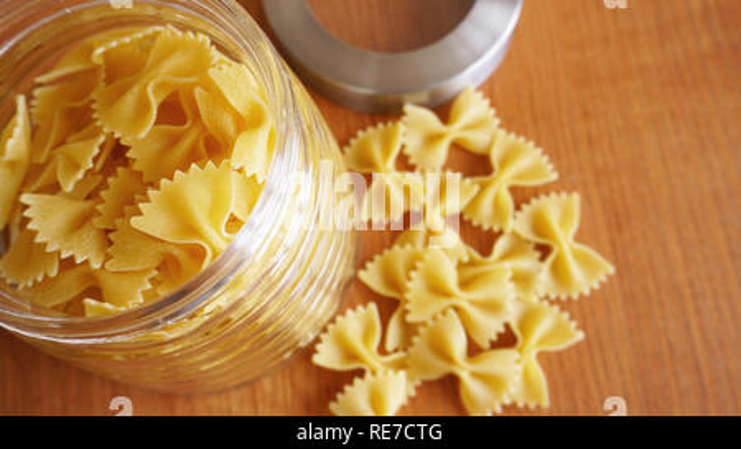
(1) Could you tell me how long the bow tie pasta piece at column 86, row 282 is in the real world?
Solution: about 40 millimeters
